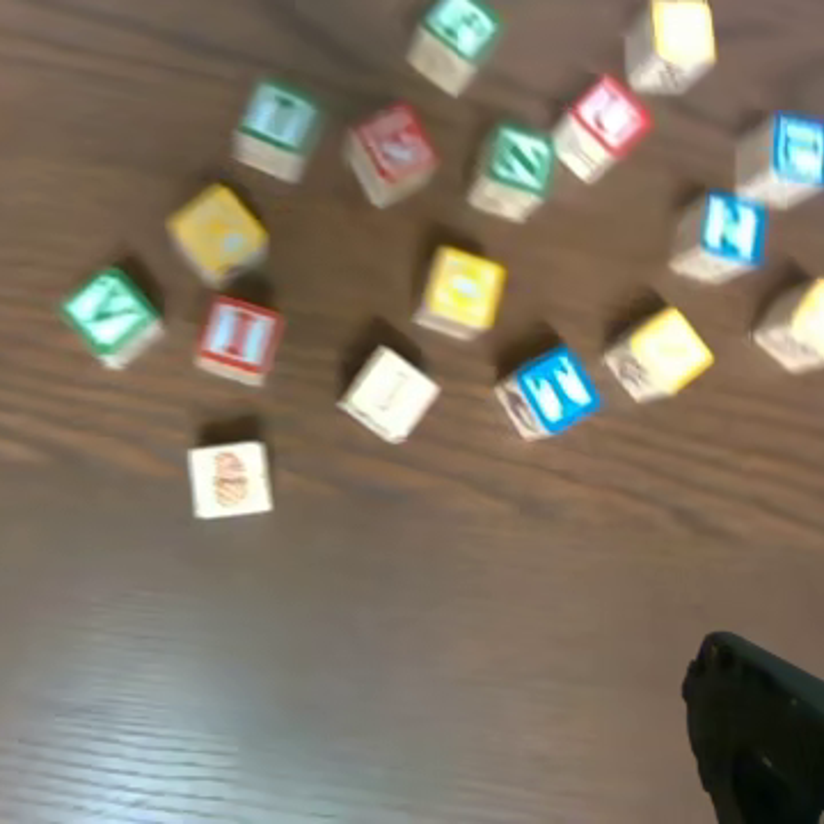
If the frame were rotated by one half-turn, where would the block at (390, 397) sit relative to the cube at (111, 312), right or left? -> left
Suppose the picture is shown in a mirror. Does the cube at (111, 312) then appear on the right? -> yes
